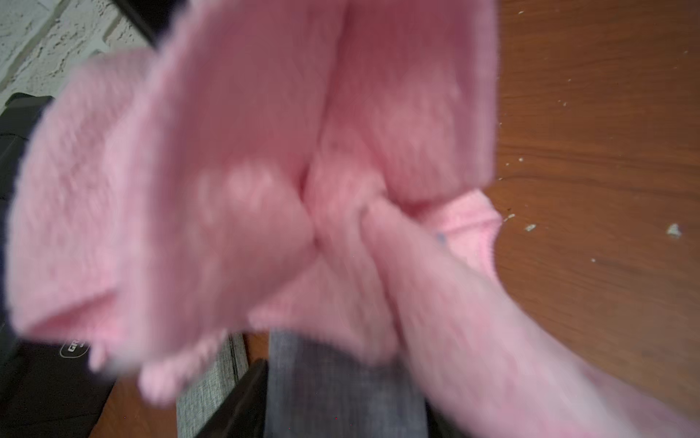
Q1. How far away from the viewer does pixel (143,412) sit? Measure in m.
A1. 0.26 m

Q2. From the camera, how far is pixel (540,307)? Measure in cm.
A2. 13 cm

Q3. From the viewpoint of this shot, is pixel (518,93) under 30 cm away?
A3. Yes

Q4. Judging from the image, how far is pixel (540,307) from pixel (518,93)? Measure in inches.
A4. 6 in

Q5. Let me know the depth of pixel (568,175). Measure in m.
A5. 0.15 m

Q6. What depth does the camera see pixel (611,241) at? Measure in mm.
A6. 127 mm

